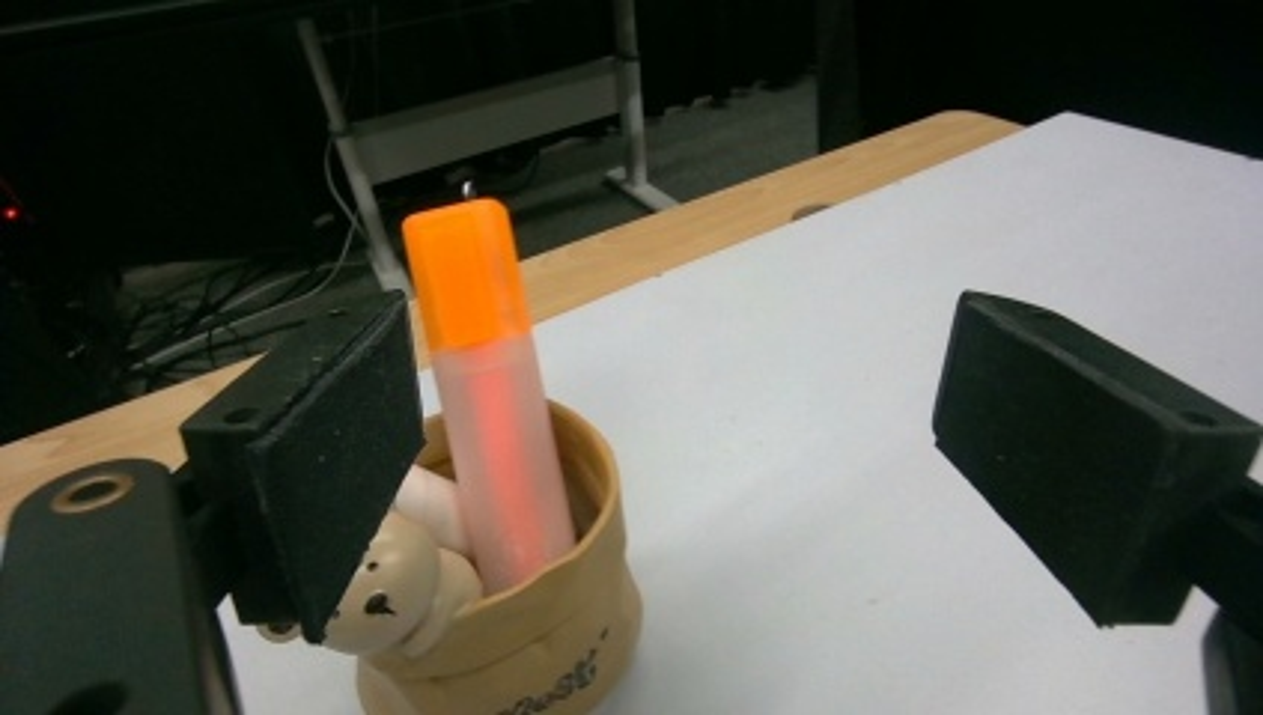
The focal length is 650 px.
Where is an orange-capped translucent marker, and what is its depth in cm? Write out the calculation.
Pixel: (457, 236)
Endpoints: (442, 405), (541, 383)
Apparent span = sqrt((541 - 442)**2 + (405 - 383)**2) = 101 px
Real span ~ 2.5 cm
Depth = focal length * real span / apparent span = 650 * 2.5 / 101 = 16.1 cm
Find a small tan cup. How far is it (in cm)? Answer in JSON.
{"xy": [531, 653], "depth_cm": 15.3}
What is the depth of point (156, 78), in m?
1.349
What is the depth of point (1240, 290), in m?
0.327
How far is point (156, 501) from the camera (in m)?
0.060
